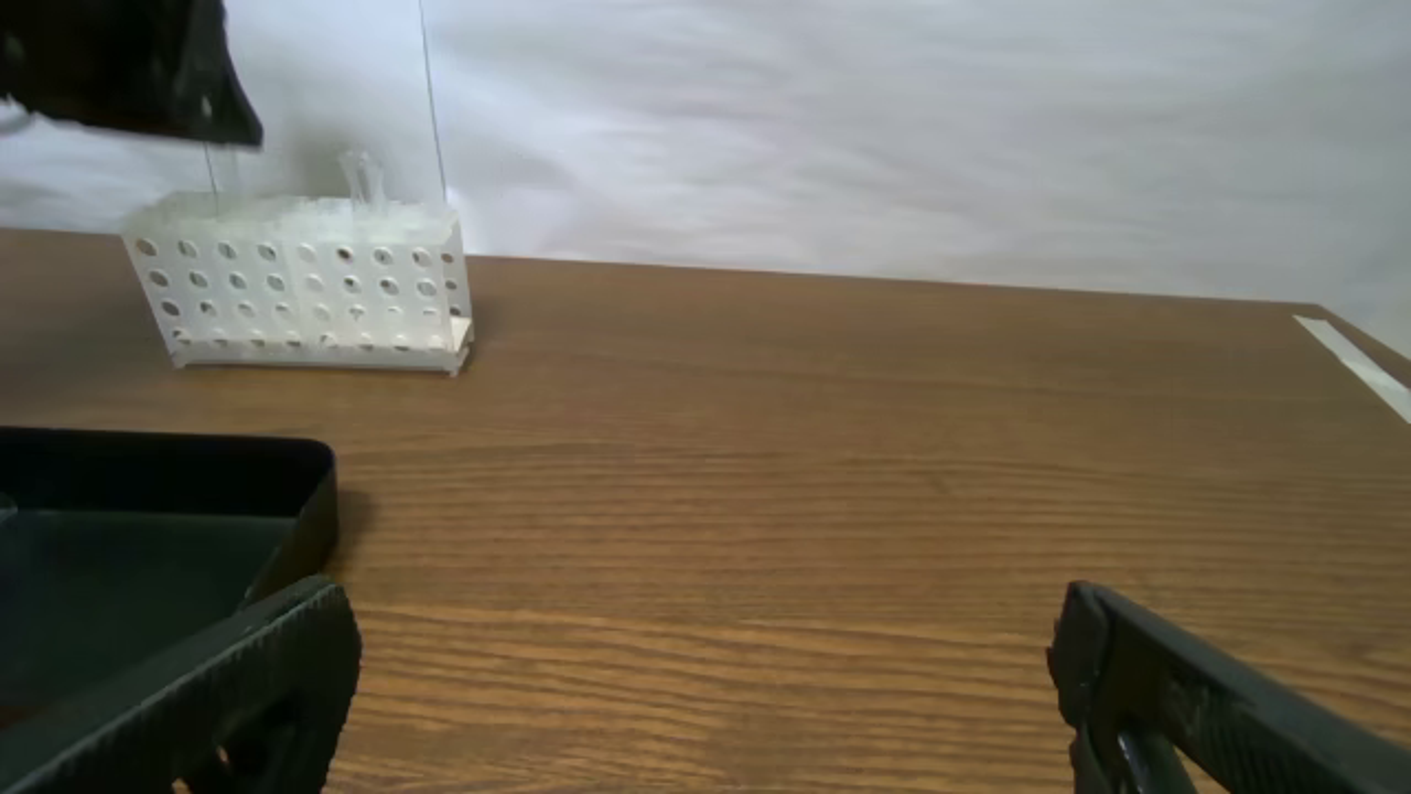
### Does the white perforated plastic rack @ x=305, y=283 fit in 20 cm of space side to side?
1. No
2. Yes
2

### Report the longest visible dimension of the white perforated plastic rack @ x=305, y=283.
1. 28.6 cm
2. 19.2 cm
2

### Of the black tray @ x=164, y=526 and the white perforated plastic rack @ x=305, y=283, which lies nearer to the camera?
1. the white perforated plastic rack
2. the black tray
2

